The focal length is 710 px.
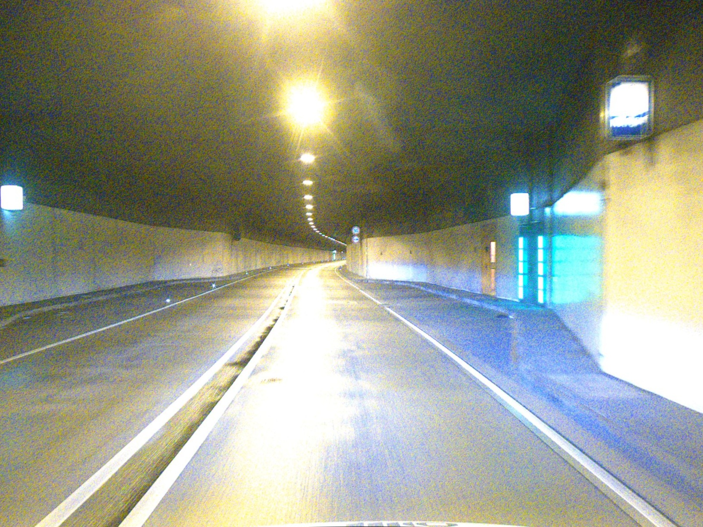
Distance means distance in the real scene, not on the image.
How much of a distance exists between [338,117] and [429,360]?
8.42m

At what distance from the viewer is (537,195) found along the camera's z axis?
775 inches

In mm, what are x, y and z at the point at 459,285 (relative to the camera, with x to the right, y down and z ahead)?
(4570, 876, 29923)

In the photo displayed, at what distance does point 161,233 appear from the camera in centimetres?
3833

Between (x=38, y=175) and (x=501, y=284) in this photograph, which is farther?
(x=501, y=284)

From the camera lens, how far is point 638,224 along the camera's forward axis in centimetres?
797

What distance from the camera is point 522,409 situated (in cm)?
724

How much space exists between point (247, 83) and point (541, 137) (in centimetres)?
881

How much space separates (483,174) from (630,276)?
1816 cm

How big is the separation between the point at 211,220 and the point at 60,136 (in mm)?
23114

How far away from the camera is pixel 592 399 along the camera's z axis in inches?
274

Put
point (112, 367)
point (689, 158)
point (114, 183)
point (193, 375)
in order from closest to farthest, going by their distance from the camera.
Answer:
point (689, 158) → point (193, 375) → point (112, 367) → point (114, 183)

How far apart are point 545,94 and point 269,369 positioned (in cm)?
940

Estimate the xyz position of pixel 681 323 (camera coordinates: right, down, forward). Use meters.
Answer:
(3.28, 0.57, 7.00)

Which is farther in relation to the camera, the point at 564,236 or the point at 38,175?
the point at 38,175

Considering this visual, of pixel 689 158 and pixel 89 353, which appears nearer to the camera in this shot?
pixel 689 158

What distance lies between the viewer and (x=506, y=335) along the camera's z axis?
13506 millimetres

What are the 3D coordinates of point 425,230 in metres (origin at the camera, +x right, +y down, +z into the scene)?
(4.08, -1.70, 38.75)

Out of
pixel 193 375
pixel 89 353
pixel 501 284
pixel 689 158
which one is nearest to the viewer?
pixel 689 158

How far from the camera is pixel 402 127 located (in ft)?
63.5

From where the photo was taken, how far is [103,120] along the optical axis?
18907 millimetres

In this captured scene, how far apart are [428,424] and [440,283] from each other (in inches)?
1036

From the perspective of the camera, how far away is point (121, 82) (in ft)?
48.4
